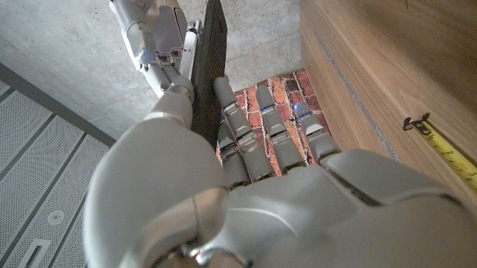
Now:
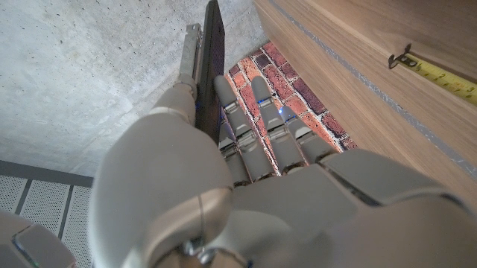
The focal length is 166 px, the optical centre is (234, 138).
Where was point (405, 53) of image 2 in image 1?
[422, 121]
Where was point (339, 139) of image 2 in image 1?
hidden
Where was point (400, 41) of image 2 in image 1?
[420, 108]
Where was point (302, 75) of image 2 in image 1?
[324, 111]
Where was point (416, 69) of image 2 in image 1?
[427, 138]
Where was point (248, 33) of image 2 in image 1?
[286, 55]
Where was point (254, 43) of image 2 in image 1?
[289, 67]
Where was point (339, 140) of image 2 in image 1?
hidden
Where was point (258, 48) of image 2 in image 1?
[291, 72]
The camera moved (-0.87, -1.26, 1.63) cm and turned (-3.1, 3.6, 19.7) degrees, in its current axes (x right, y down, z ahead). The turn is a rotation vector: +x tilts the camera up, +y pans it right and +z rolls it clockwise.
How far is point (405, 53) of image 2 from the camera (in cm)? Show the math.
Same point in image 1: (422, 121)
Lens distortion: small, but non-square pixels can throw off triangulation
Depth ≈ 20.6 cm
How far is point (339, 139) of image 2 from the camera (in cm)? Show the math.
Same point in image 1: hidden, so can't triangulate
Depth ≈ 53.1 cm
